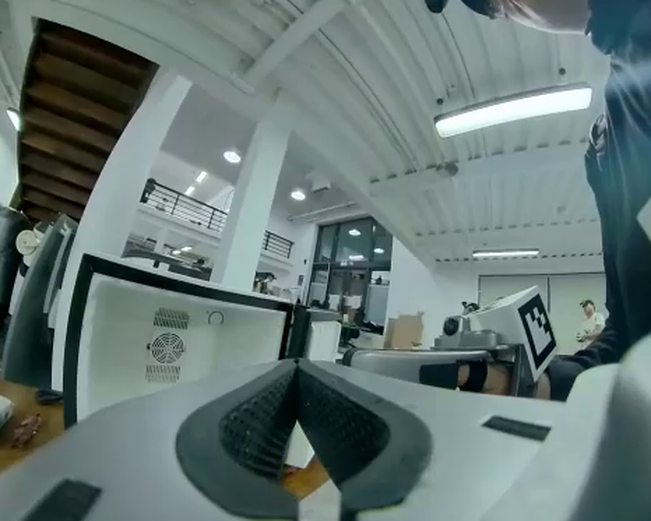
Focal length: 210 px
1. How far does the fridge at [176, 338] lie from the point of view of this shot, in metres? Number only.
0.451
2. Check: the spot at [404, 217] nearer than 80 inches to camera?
No
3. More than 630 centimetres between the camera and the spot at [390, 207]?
No
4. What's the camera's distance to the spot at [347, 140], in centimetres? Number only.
210.8
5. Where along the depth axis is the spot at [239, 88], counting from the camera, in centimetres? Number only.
128.7
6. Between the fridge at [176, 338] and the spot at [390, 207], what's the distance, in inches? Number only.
124.8
